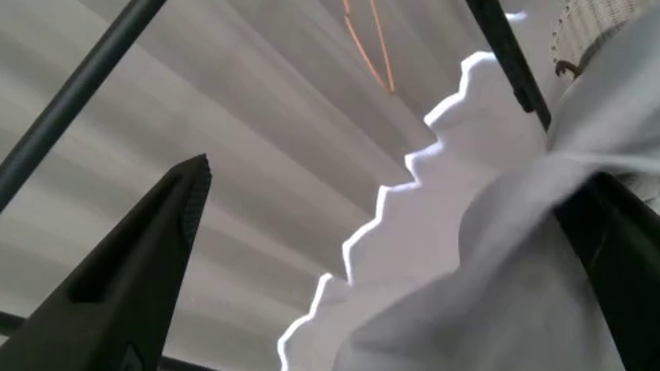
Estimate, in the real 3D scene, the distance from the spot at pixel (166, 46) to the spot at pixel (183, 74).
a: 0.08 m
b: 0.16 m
a
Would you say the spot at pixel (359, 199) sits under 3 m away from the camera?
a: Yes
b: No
a
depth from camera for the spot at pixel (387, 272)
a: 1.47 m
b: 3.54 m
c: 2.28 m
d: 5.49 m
a
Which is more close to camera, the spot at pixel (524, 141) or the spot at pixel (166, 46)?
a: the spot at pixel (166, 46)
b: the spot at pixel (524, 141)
a
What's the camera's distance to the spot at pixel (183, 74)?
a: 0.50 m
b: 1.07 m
b
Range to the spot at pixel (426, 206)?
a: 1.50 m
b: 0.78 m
a
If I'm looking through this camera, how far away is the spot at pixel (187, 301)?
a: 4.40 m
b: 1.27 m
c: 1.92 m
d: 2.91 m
b
